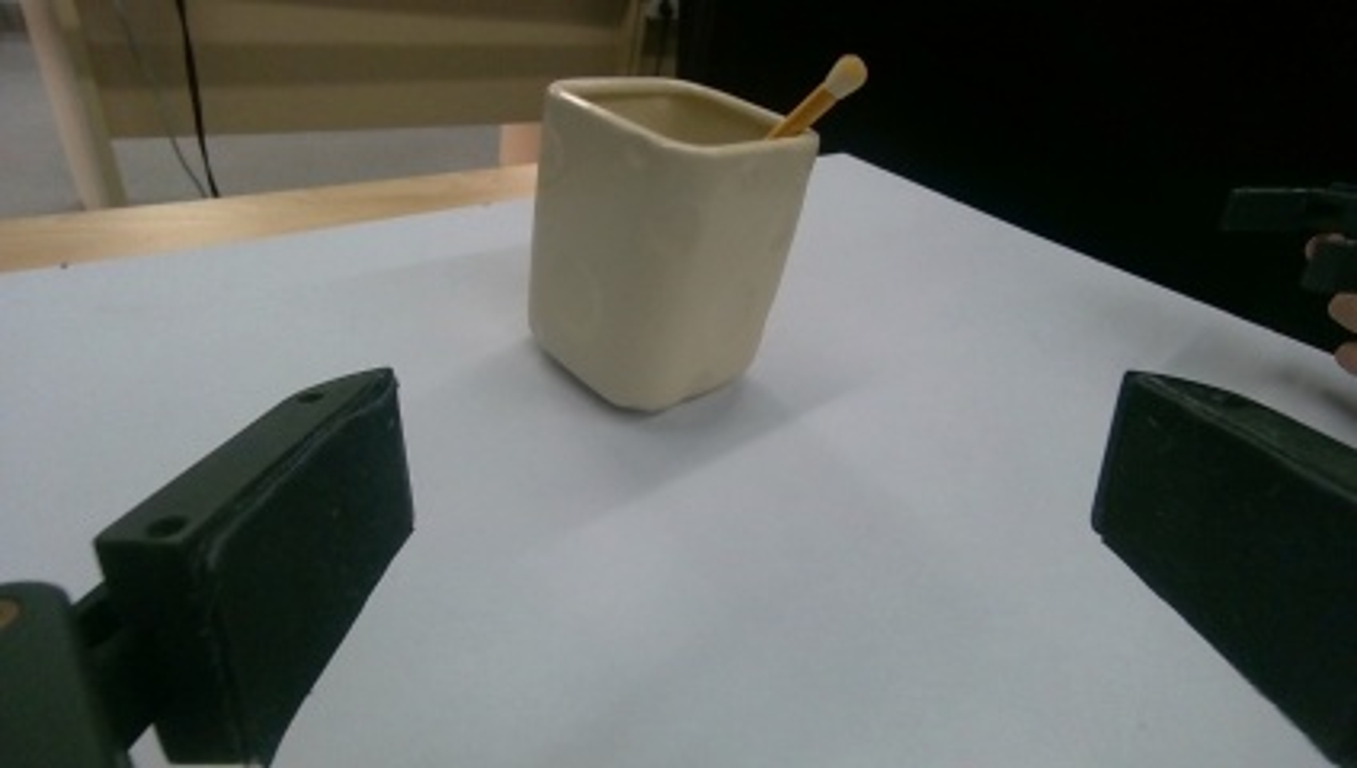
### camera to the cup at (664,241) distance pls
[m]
The cup at (664,241) sits about 0.228 meters away.

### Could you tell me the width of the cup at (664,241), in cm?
It's about 9.8 centimeters across.

